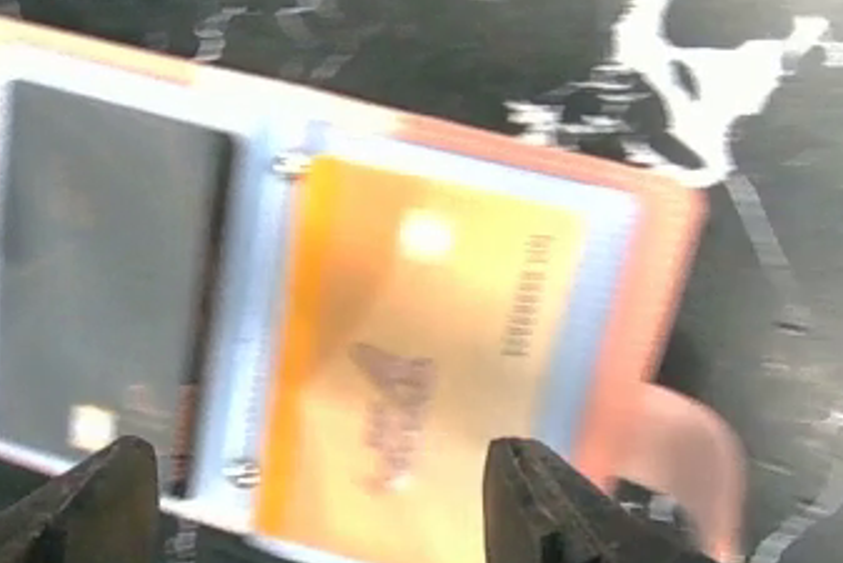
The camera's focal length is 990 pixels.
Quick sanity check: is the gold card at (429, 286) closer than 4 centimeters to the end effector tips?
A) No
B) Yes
A
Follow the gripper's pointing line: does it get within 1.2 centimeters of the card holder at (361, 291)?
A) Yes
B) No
B
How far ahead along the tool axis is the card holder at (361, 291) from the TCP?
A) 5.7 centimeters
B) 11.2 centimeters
A
